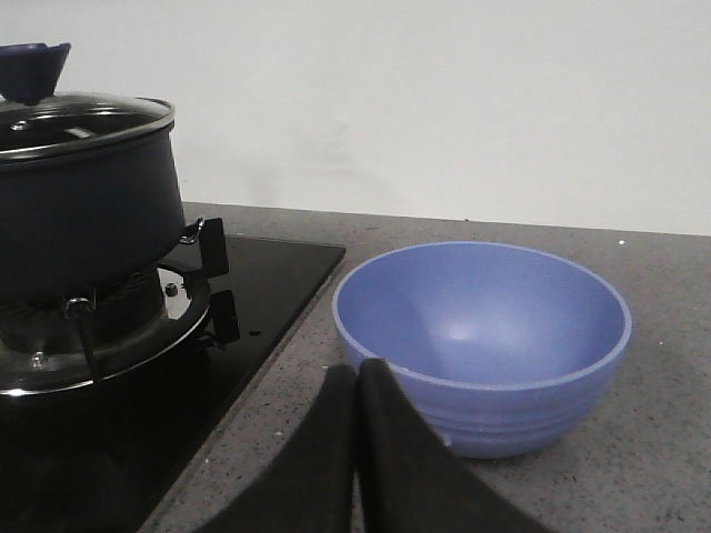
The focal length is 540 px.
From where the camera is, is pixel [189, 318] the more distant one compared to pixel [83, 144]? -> Yes
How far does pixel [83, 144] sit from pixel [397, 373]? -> 205 millimeters
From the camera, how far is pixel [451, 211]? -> 594 millimeters
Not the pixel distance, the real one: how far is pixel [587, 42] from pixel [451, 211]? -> 204 millimeters
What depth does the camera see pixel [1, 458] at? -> 286 millimeters
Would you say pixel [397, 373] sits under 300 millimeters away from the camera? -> Yes
